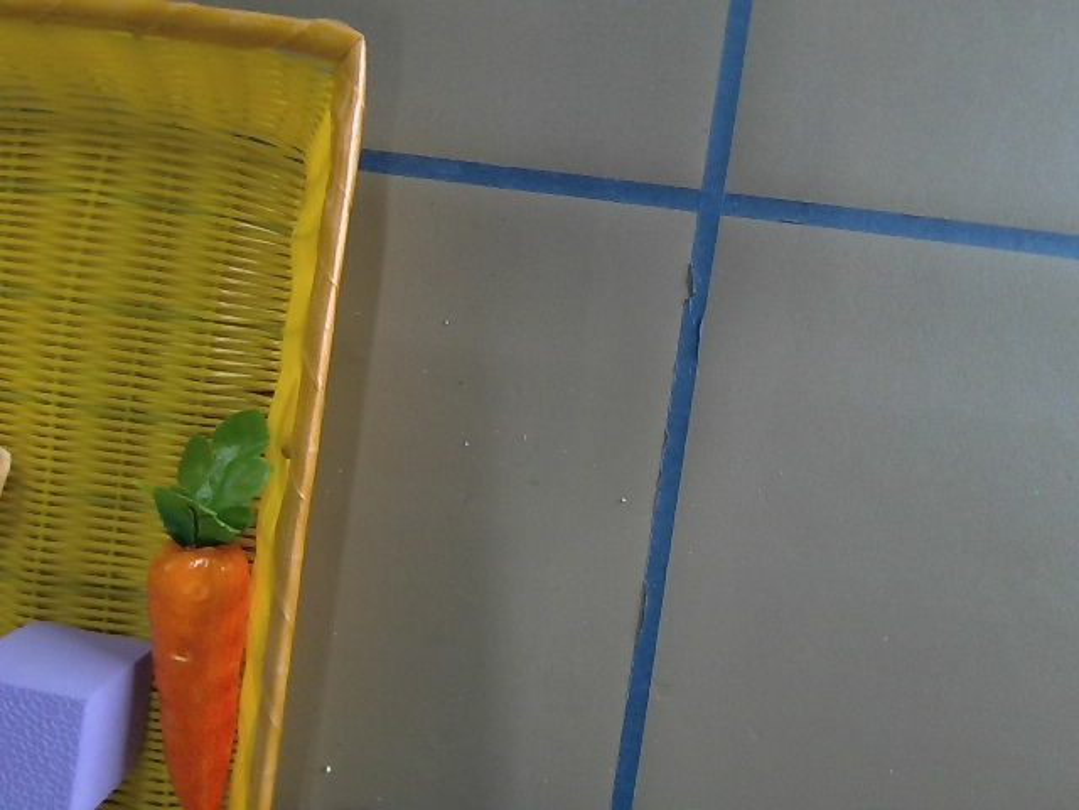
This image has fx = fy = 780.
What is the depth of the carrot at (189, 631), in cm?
35.3
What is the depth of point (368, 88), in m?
0.36
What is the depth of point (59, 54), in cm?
31.8
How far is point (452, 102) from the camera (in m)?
0.35
